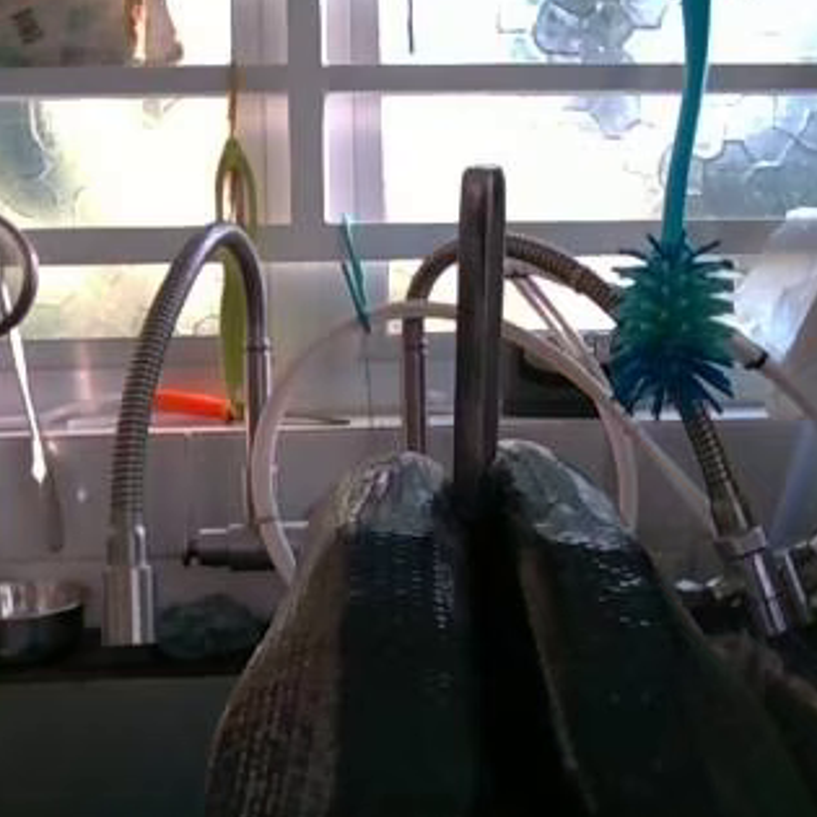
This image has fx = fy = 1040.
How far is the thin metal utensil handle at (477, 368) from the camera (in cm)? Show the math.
Actual span ≈ 3.0 cm
Opposite edges: (475, 489), (483, 167)
Apparent span = √((483 − 475)² + (489 − 167)²) = 322 px
Distance from the camera = focal length × actual span ÷ apparent span = 1040 × 3.0 ÷ 322 = 9.7 cm
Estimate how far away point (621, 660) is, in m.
0.07
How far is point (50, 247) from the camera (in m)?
0.65
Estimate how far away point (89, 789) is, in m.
0.60
